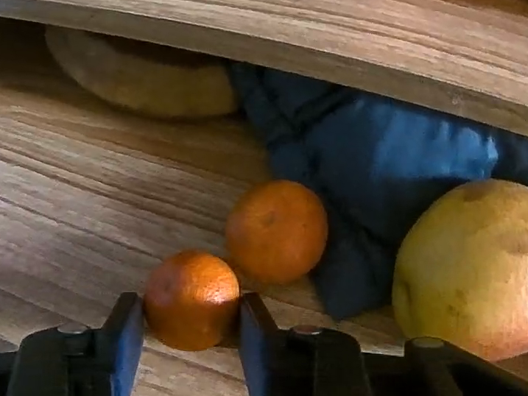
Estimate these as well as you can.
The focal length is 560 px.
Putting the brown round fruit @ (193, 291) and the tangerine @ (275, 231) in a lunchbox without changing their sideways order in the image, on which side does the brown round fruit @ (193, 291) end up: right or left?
left
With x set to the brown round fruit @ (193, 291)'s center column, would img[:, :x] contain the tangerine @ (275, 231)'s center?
no
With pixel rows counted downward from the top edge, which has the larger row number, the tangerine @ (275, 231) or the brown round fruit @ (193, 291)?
the brown round fruit
